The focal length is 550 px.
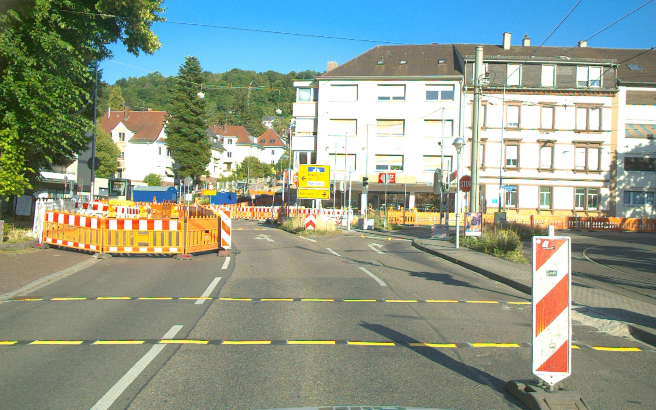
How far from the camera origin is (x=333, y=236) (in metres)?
26.1

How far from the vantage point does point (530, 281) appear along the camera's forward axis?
10985 mm

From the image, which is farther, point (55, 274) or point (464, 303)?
point (55, 274)

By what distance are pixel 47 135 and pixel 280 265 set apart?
8.71 m

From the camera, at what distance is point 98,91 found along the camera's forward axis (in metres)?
27.0

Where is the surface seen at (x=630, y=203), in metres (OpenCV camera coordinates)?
(25.71, 0.11, 47.67)

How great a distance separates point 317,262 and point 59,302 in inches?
284

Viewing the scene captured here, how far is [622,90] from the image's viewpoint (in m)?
47.7

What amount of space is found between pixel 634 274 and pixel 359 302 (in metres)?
9.72

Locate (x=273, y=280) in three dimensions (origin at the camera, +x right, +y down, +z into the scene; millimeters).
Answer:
(-1191, 1488, 10953)

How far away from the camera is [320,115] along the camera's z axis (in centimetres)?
4985

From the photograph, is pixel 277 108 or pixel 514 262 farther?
pixel 277 108

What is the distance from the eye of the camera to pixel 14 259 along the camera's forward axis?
13.4 meters

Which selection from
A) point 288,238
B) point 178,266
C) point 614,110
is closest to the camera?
point 178,266

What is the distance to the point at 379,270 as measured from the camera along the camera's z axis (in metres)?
13.0

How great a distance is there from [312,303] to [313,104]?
43.4m

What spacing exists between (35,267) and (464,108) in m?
40.9

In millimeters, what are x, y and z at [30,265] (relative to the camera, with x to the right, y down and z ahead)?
(-6877, 1384, 12541)

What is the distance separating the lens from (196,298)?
886cm

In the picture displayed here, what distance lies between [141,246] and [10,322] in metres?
11.8

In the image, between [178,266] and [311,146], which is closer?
[178,266]

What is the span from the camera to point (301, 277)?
11.7 metres

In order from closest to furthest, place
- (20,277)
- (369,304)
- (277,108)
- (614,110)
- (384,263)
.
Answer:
(369,304), (20,277), (384,263), (277,108), (614,110)
